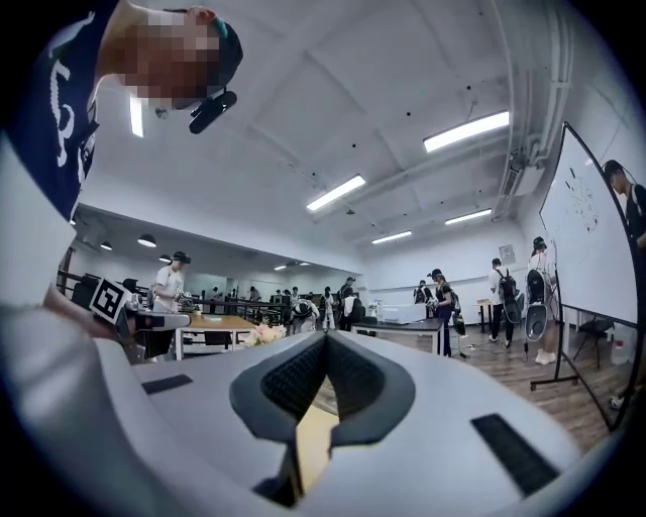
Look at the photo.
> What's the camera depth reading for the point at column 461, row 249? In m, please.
4.03 metres
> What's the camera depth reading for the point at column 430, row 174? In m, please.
2.53 metres
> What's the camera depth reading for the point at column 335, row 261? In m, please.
5.30 metres
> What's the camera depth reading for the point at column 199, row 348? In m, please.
2.09 metres
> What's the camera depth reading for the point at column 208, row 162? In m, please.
2.56 metres
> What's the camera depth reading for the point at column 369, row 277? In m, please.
6.22 metres
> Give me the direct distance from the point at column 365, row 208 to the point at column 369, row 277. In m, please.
3.09 metres
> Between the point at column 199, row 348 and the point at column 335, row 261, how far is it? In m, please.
4.46 metres
